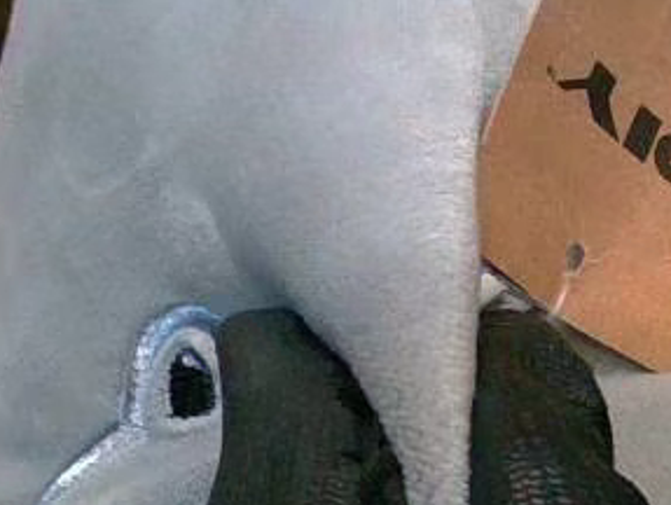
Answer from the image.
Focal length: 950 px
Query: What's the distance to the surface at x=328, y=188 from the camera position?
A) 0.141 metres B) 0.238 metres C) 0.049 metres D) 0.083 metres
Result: D) 0.083 metres
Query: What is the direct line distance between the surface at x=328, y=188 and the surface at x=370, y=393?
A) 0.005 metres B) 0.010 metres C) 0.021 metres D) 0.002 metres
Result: C) 0.021 metres
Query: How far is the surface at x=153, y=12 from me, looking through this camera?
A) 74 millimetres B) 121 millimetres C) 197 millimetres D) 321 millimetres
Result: B) 121 millimetres
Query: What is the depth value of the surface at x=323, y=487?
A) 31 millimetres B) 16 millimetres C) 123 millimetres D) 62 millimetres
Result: D) 62 millimetres
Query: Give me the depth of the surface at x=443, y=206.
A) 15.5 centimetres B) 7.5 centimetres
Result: B) 7.5 centimetres
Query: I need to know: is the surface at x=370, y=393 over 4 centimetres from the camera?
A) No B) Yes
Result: B) Yes
